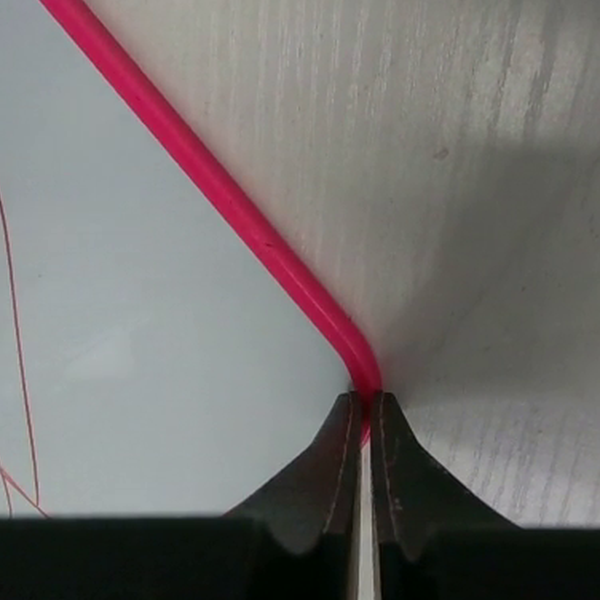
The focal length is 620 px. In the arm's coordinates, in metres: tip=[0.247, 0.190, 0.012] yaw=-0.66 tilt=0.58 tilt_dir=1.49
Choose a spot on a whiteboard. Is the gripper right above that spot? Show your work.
Whiteboard: at (176, 377)
Where the gripper would land: (370, 404)
Gap right in the image ≈ -0.057 m
Gap up in the image ≈ -0.002 m
Image right, in the arm's axes = (cos(yaw), sin(yaw)) = (cos(-0.66), sin(-0.66)) = (0.790, -0.613)
Image up, in the arm's axes = (-sin(yaw), cos(yaw)) = (0.613, 0.790)
Move = gap right * image right + gap up * image up = -0.057 * (0.790, -0.613) + (-0.002) * (0.613, 0.790) = (-0.046, 0.033) m
Goal = tip + move = (0.247, 0.190) + (-0.046, 0.033) = (0.201, 0.223) m
Distance to move = sqrt((-0.046)^2 + 0.033^2) = 0.057 m
Lined up (within 0.02 m)? 0.057 >= 0.02, so no
